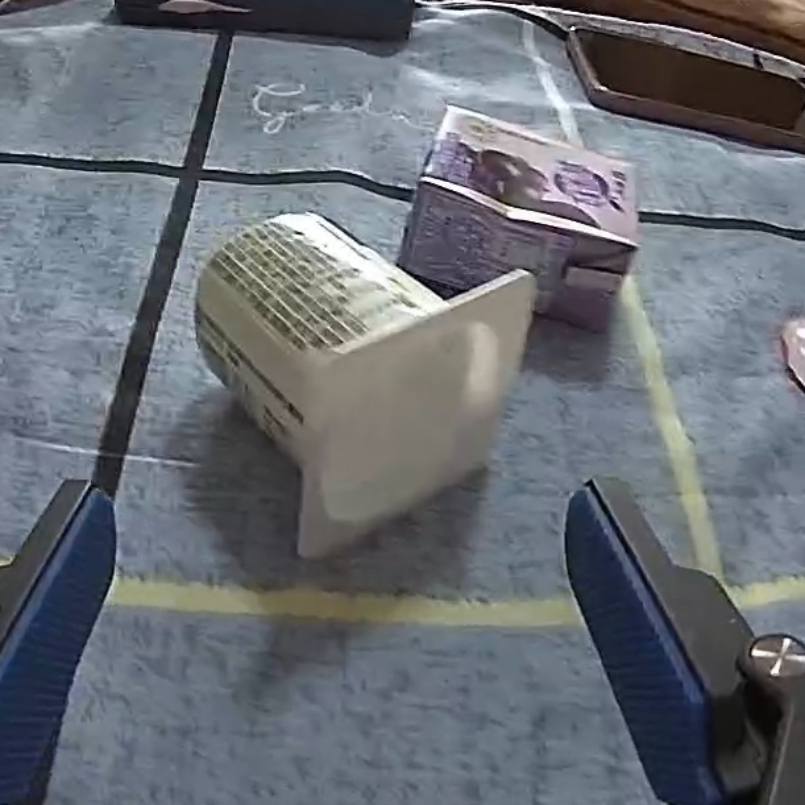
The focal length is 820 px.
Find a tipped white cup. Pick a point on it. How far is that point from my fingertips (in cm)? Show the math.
Where the fingertips would meet: at (335, 494), depth ~ 13.1 cm
Tipped white cup: at (349, 362), depth ~ 15.1 cm
Forward = object depth - fingertip depth = 15.1 - 13.1 = 2.0 cm
Right of the fingertips ~ 0.3 cm
Down from the fingertips ~ -2.0 cm
Distance = sqrt(forward**2 + right**2 + down**2) = sqrt(2.0**2 + 0.3**2 + (-2.0)**2) = 2.8 cm
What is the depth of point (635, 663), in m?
0.084
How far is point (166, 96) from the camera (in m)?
0.322
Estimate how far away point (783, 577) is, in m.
0.185
